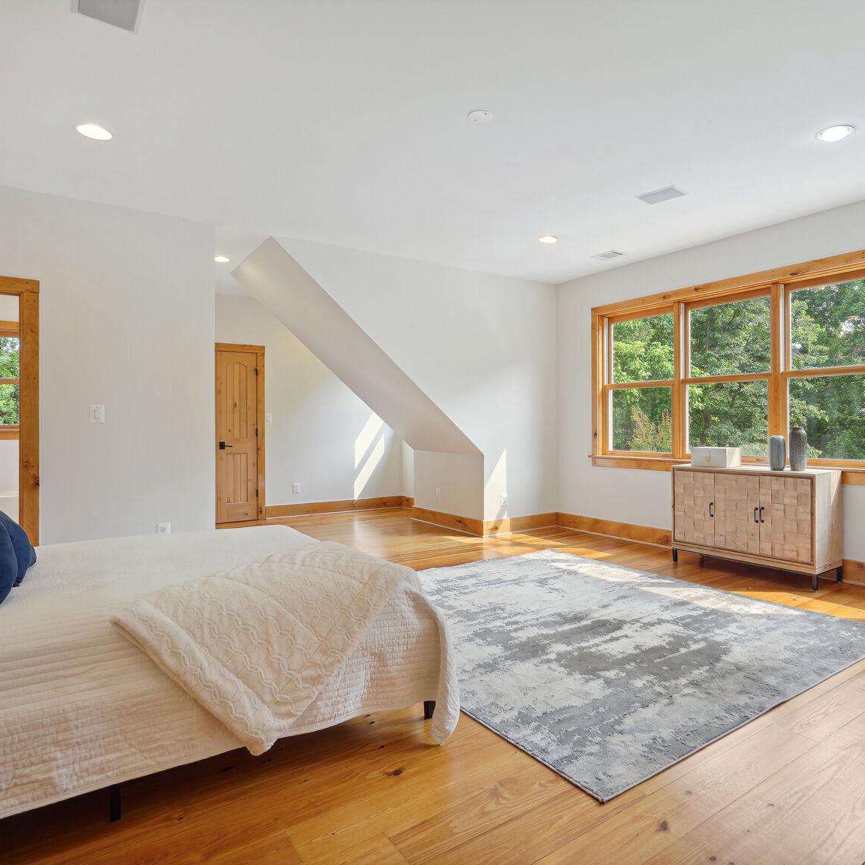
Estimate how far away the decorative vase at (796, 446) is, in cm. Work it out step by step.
Endpoints: (798, 426), (798, 471)
Real size: about 33.1 cm
Apparent size = 471 - 426 = 45 px
Focal length: about 580 px
Depth = focal length * real size / apparent size = 580 * 33.1 / 45 = 426.6 cm
